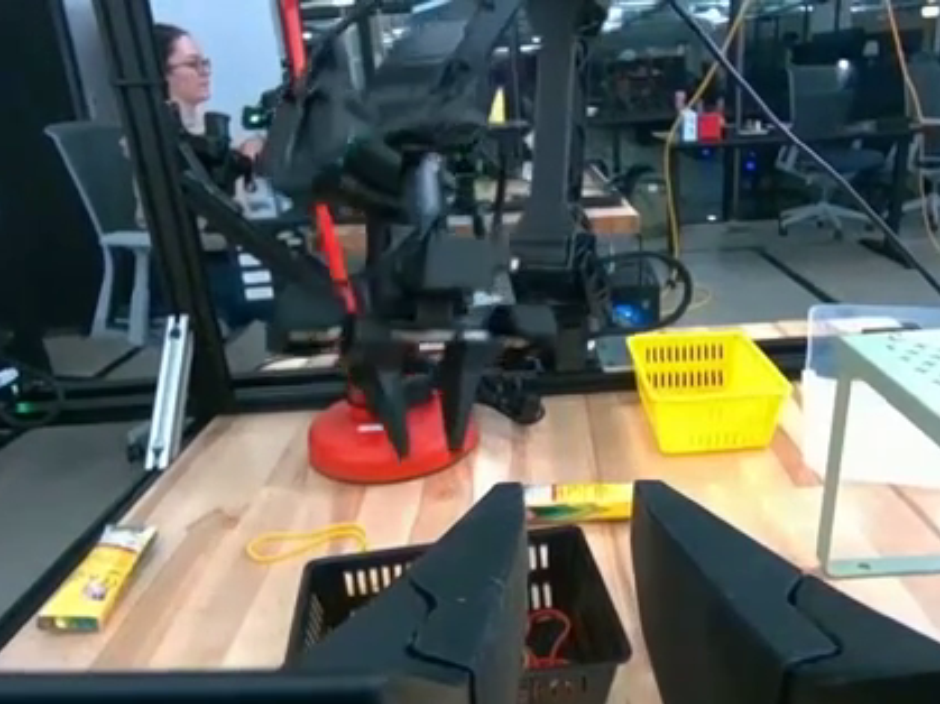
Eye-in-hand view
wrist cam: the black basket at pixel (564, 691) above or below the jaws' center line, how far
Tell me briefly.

19 cm down in the tool frame.

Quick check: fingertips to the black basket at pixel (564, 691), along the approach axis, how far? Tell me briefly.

Around 17 cm to go.

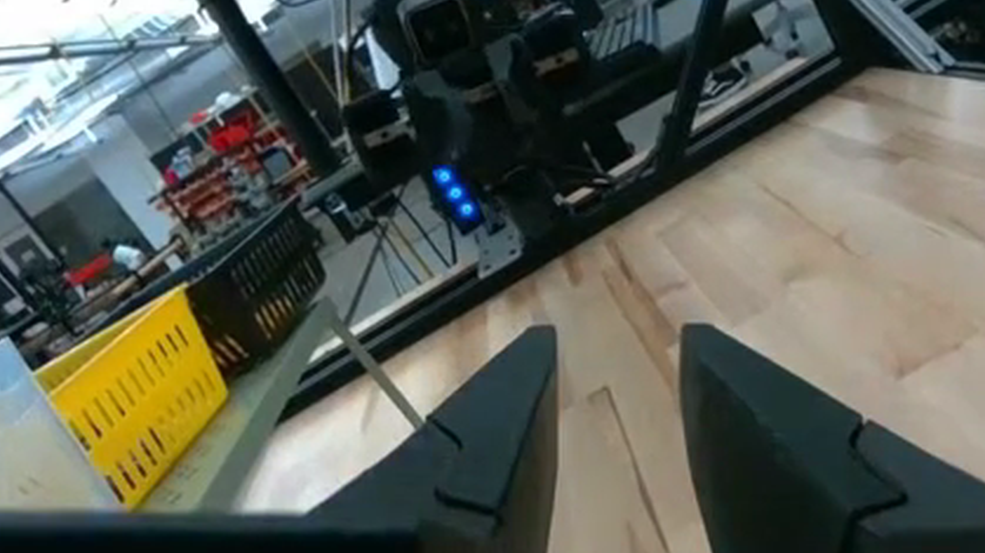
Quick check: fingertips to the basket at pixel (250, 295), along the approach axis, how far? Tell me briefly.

Around 26 cm to go.

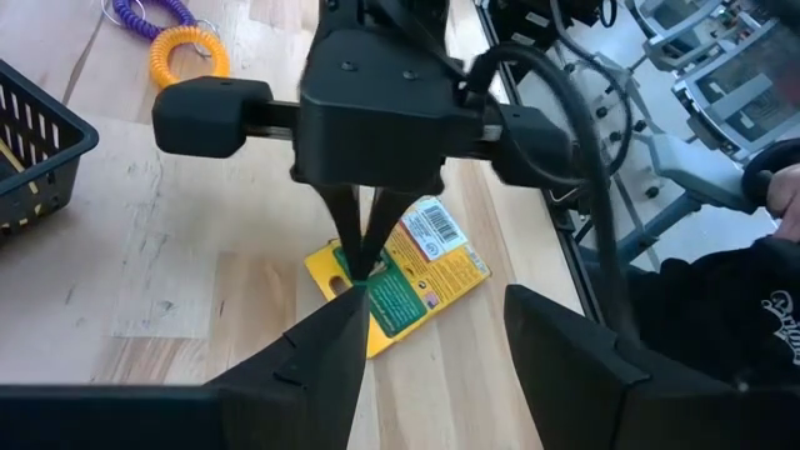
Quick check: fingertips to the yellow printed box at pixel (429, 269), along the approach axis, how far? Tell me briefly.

Around 15 cm to go.

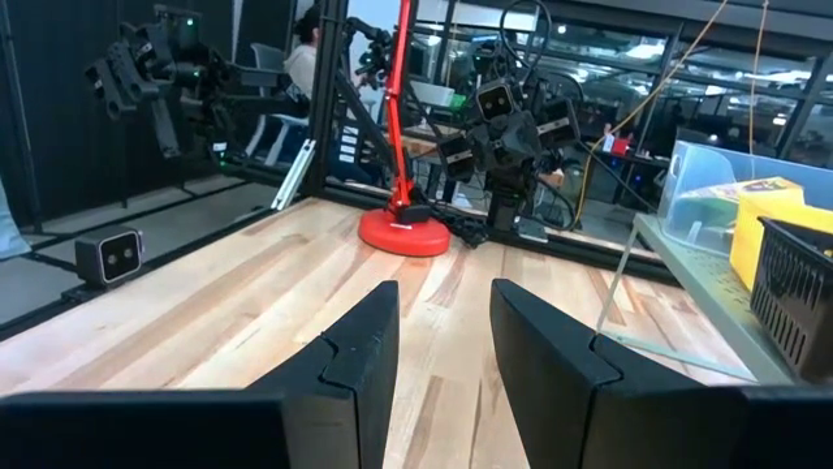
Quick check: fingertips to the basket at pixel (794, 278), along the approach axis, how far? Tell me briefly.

Around 8 cm to go.

